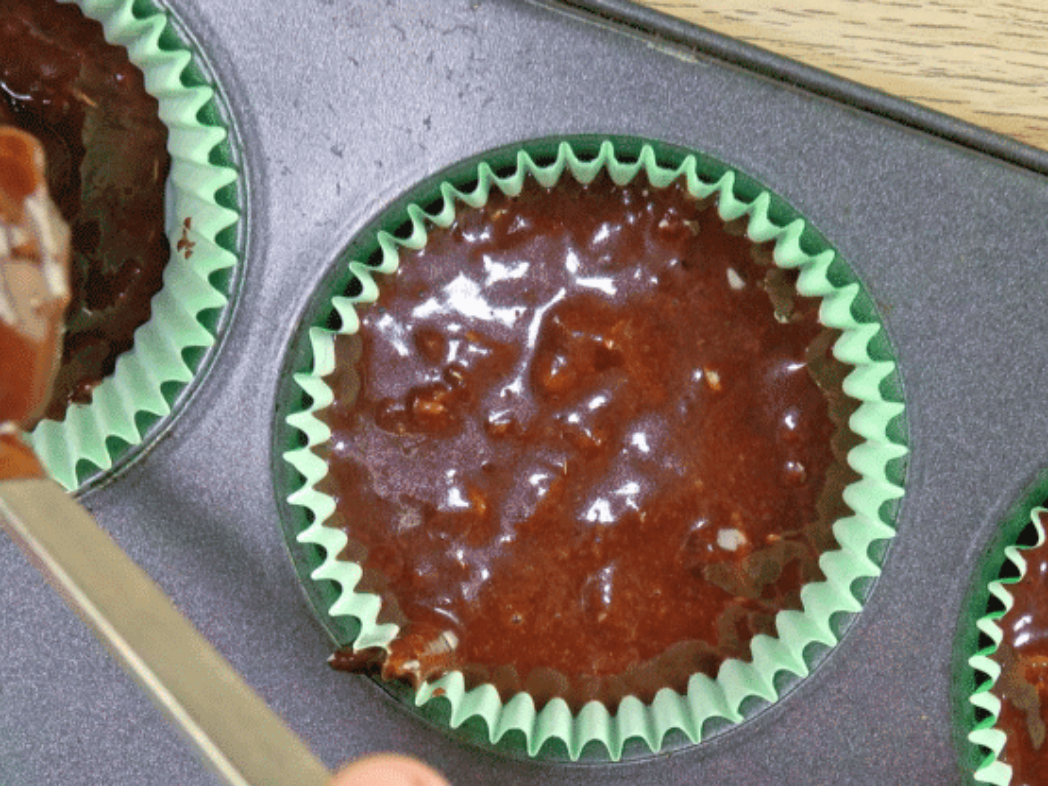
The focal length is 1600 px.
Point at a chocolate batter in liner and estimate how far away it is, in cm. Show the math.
Pixel: (650, 639)
Edge pixels: (337, 664), (848, 274)
Apparent span = sqrt((848 - 337)**2 + (664 - 274)**2) = 643 px
Physical span ~ 7.9 cm
Depth = focal length * physical span / apparent span = 1600 * 7.9 / 643 = 19.7 cm
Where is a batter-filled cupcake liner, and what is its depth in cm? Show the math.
Pixel: (858, 463)
Edge pixels: (295, 359), (886, 545)
Apparent span = sqrt((886 - 295)**2 + (545 - 359)**2) = 620 px
Physical span ~ 7.5 cm
Depth = focal length * physical span / apparent span = 1600 * 7.5 / 620 = 19.4 cm
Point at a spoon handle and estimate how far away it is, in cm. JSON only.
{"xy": [167, 656], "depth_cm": 13.6}
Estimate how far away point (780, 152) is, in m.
0.20
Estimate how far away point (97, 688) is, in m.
0.20
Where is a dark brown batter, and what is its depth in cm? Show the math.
Pixel: (582, 443)
Edge pixels: (463, 671), (710, 206)
Apparent span = sqrt((710 - 463)**2 + (671 - 206)**2) = 527 px
Physical span ~ 6.4 cm
Depth = focal length * physical span / apparent span = 1600 * 6.4 / 527 = 19.4 cm
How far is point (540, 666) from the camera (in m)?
0.20
